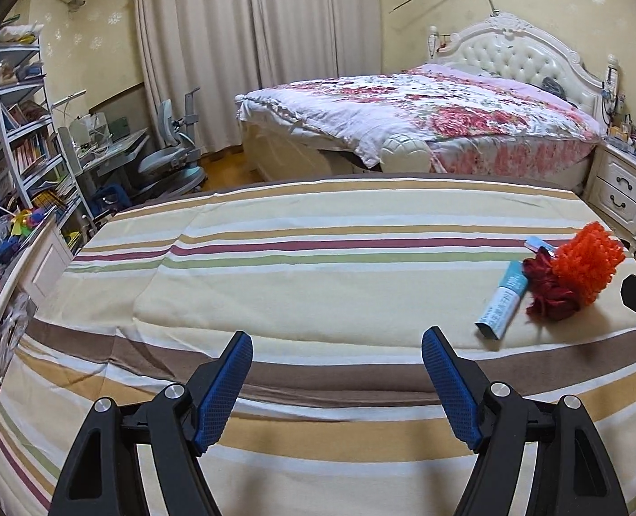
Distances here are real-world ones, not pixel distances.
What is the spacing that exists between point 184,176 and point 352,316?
2.157 meters

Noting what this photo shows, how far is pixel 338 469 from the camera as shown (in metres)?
0.107

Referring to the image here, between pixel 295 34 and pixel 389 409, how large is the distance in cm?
292.2

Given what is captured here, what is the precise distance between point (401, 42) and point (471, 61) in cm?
103.1

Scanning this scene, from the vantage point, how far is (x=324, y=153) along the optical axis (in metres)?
0.693

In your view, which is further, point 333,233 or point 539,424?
point 333,233

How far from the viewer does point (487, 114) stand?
604mm

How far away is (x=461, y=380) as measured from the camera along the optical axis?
0.075 meters

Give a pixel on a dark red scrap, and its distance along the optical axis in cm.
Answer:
(547, 286), 14.8 cm

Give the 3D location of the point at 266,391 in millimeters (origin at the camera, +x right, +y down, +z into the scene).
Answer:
(-31, 78, 146)

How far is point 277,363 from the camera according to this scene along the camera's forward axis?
0.160 m

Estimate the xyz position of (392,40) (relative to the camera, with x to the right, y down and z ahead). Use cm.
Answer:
(80.6, -252.9, 237.1)

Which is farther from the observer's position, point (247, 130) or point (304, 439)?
point (247, 130)

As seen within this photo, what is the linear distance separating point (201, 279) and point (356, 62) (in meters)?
3.071

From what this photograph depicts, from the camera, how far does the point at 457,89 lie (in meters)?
1.148

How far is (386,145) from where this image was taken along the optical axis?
0.444 m

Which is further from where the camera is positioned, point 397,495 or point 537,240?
point 537,240

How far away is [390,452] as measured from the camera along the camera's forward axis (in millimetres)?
110
